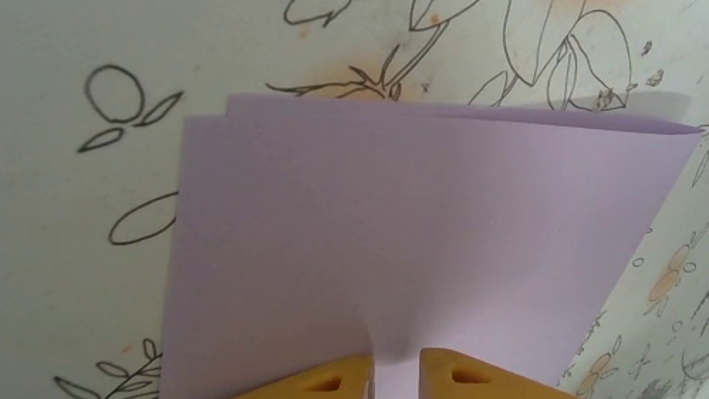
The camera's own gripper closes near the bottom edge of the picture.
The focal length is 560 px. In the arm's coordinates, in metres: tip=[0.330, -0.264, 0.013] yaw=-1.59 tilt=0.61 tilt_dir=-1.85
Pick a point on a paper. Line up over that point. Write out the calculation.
Paper: at (388, 232)
Spot straight below the gripper: (387, 369)
Error right in the image ≈ 0.000 m
Error up in the image ≈ 0.031 m
Image right, in the arm's axes = (cos(yaw), sin(yaw)) = (cos(-1.59), sin(-1.59)) = (-0.019, -1.000)
Image up, in the arm's axes = (-sin(yaw), cos(yaw)) = (1.000, -0.019)
Move = error right * image right + error up * image up = 0.000 * (-0.019, -1.000) + 0.031 * (1.000, -0.019) = (0.031, -0.001) m
Goal = tip + move = (0.330, -0.264) + (0.031, -0.001) = (0.361, -0.265) m
Distance to move = sqrt(0.031^2 + (-0.001)^2) = 0.031 m
Already lined up (within 0.02 m)? 0.031 >= 0.02, so no
